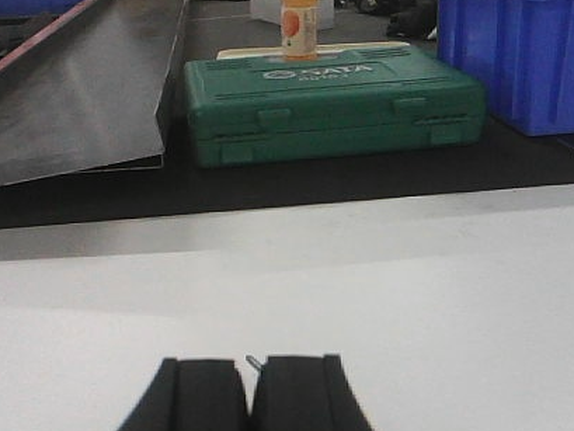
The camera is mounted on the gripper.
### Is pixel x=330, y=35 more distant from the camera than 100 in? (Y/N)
N.

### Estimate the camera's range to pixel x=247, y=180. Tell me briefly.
The range from the camera to pixel x=247, y=180 is 31 in.

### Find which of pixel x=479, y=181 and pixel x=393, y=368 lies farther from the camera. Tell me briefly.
As for pixel x=479, y=181 and pixel x=393, y=368, the farther away is pixel x=479, y=181.

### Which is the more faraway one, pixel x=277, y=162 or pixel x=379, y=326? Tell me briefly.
Between pixel x=379, y=326 and pixel x=277, y=162, the one that lies farther from the camera is pixel x=277, y=162.

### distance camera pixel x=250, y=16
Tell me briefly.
The range from the camera to pixel x=250, y=16 is 78 in.

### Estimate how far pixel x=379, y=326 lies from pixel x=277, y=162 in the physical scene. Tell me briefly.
distance from pixel x=277, y=162 to pixel x=379, y=326 is roughly 12 in

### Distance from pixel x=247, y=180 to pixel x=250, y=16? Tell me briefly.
The distance from pixel x=250, y=16 to pixel x=247, y=180 is 51 in.

